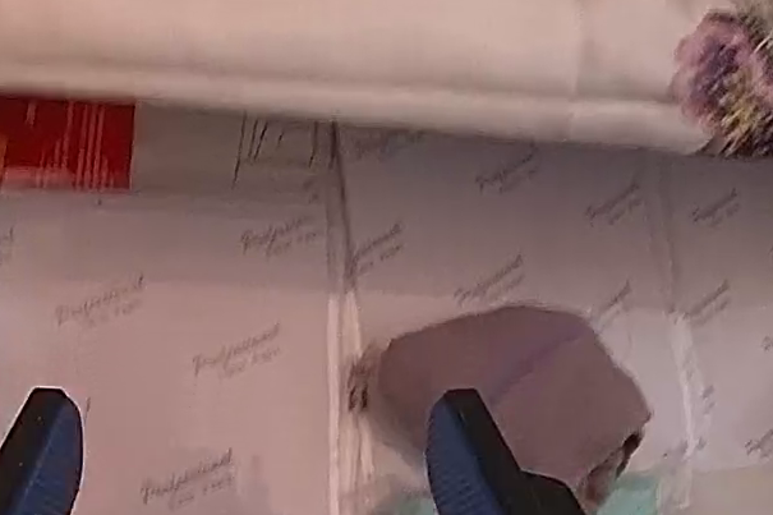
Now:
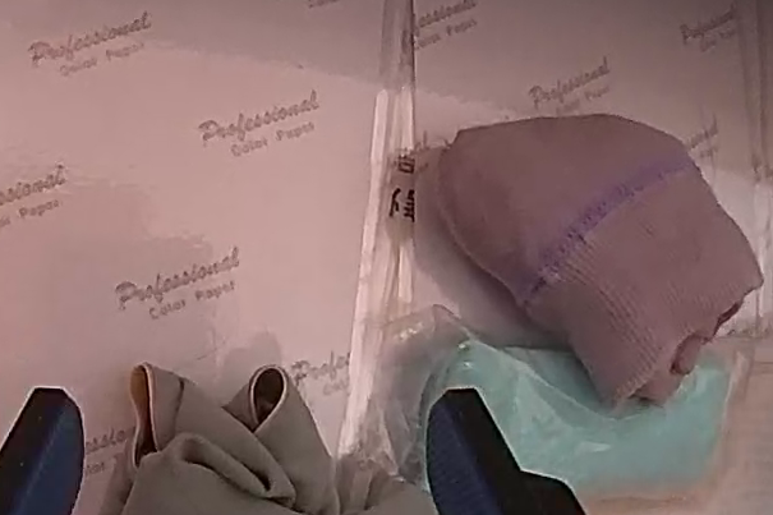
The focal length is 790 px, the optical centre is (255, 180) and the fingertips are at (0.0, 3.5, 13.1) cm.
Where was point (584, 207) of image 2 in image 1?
[496, 382]
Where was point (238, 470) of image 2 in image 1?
out of view
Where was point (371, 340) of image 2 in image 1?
[345, 508]
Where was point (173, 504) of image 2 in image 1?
out of view
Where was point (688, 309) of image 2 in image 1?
[589, 448]
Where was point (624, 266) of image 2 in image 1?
[533, 423]
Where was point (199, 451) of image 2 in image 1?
out of view
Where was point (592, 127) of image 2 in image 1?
[498, 318]
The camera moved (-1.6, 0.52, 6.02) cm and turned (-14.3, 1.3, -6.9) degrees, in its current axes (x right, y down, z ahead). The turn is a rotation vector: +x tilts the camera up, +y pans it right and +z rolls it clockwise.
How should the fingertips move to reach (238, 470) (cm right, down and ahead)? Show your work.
Match in image 1: out of view, so can't triangulate
Depth ≈ 16.3 cm
Right of the camera ≈ -0.4 cm
Down from the camera ≈ 6.3 cm
Offset = (right, down, depth) − fingertips = (-0.4, 6.3, 16.3) − (0.0, 3.5, 13.1) = (-0.4, 2.8, 3.2) cm
If I closed now, would that point be between the fingertips? no
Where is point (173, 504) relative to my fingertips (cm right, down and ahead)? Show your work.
Match in image 1: out of view, so can't triangulate
Depth ≈ 15.8 cm
Right of the camera ≈ -1.8 cm
Down from the camera ≈ 6.9 cm
Offset = (right, down, depth) − fingertips = (-1.8, 6.9, 15.8) − (0.0, 3.5, 13.1) = (-1.8, 3.4, 2.7) cm
If I closed now, would that point be between the fingertips? no
